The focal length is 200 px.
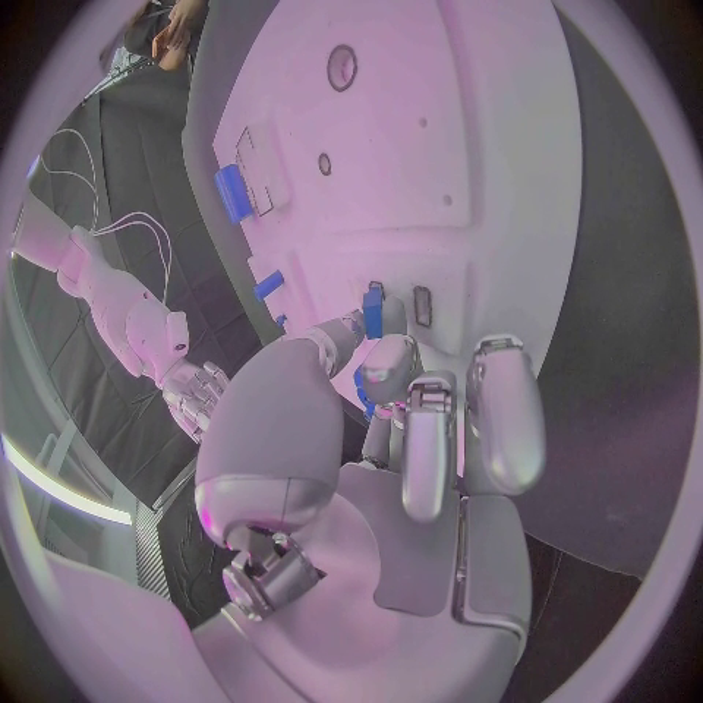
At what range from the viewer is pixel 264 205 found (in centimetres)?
15.6

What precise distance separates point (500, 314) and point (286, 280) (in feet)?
0.73

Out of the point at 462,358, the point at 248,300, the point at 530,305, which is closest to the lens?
the point at 530,305

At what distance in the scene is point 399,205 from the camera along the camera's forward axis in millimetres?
93

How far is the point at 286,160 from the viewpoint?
0.427ft

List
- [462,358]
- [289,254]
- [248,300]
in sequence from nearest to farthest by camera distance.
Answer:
[462,358]
[289,254]
[248,300]

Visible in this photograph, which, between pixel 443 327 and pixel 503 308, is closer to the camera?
pixel 503 308

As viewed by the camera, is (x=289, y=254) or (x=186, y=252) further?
(x=186, y=252)

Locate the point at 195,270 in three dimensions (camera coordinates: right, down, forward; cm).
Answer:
(-82.0, -34.1, 78.8)

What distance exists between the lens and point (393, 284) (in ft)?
0.42

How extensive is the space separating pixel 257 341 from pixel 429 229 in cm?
135.0

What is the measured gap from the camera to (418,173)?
0.251ft

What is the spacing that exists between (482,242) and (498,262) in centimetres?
1.1

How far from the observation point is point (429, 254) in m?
0.10

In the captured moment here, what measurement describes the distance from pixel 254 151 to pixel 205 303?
3.470 feet

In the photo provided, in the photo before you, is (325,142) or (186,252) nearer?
(325,142)

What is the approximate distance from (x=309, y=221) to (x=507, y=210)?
0.15m

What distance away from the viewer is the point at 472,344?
11.5 centimetres

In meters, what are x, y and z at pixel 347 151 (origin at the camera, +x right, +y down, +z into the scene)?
(-0.004, -0.094, 0.092)

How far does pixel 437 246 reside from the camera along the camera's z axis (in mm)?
97

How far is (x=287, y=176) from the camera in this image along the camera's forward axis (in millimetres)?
140

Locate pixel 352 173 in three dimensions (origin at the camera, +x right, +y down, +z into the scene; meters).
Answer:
(-0.002, -0.086, 0.099)
